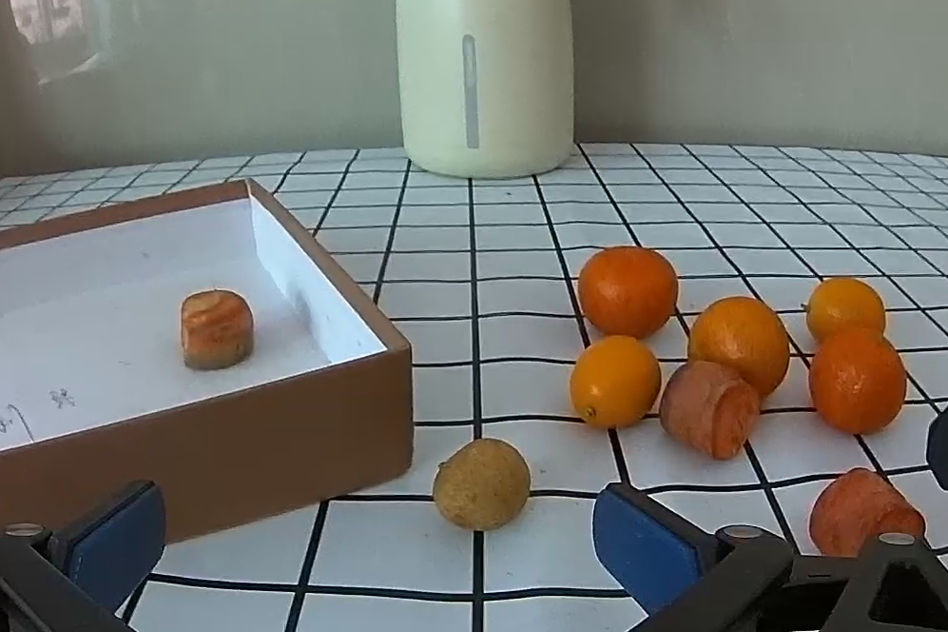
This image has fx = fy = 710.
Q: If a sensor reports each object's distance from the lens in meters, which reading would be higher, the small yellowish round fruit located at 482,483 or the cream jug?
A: The cream jug.
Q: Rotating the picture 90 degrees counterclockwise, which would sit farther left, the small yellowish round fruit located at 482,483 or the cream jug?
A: The cream jug.
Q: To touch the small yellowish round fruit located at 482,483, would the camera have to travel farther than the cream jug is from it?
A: No.
